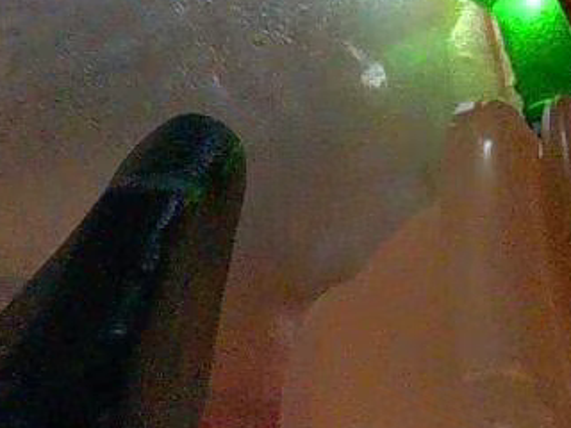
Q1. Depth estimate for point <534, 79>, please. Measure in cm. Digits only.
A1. 34.7

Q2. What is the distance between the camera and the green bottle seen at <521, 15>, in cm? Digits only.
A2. 34.6

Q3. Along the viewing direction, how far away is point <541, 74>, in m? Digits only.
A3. 0.345

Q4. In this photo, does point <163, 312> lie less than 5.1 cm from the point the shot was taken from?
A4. No

